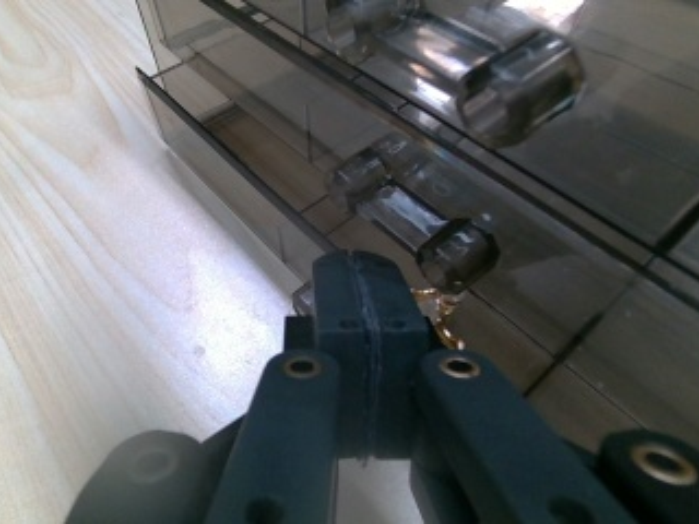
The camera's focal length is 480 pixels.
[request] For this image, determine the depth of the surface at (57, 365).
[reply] 12.5 cm
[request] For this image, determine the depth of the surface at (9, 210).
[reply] 15.8 cm
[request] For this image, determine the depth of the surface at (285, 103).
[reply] 11.2 cm
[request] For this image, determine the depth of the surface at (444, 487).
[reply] 6.6 cm
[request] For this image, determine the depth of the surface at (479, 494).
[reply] 5.4 cm
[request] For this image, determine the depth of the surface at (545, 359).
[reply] 8.9 cm
